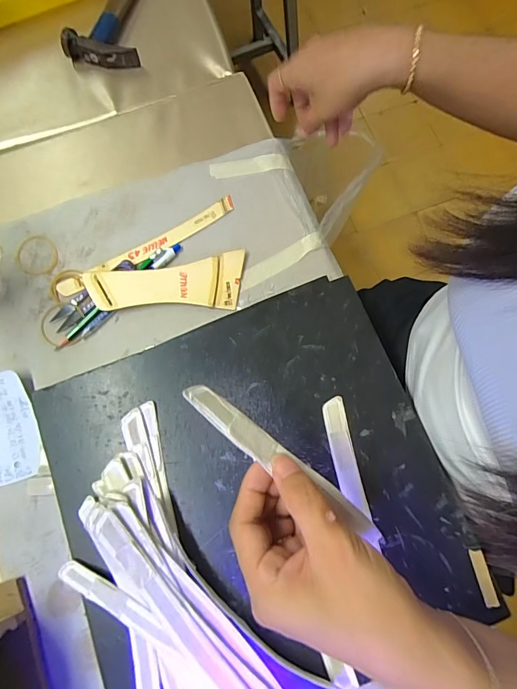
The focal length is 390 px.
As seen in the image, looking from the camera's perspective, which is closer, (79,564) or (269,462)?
(269,462)

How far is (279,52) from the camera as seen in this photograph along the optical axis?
1308mm

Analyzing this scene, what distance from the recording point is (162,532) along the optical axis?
0.304m

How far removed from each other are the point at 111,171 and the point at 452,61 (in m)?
0.349

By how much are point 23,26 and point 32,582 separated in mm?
646

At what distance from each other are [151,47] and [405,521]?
23.95 inches

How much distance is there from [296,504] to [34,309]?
352 mm

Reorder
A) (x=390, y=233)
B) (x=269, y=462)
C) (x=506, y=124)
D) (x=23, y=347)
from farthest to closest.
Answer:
(x=390, y=233)
(x=23, y=347)
(x=506, y=124)
(x=269, y=462)

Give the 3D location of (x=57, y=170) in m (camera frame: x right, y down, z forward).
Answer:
(-0.229, -0.198, 0.461)

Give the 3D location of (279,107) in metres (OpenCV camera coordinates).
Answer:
(0.022, -0.247, 0.417)

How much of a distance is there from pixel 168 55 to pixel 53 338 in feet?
1.256

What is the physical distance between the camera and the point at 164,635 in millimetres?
278

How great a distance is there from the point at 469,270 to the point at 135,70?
49.0cm

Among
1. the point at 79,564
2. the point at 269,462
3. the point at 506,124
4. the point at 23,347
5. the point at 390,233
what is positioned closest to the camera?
the point at 269,462

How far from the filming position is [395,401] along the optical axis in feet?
1.100

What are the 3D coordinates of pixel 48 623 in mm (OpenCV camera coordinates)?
(-180, 240, 335)

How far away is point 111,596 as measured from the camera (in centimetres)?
29.2

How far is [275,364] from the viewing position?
0.347 meters

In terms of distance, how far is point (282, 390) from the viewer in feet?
1.119

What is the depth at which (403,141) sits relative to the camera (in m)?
1.276

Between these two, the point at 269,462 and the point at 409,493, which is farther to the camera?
the point at 409,493

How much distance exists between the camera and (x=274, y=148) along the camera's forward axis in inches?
17.86
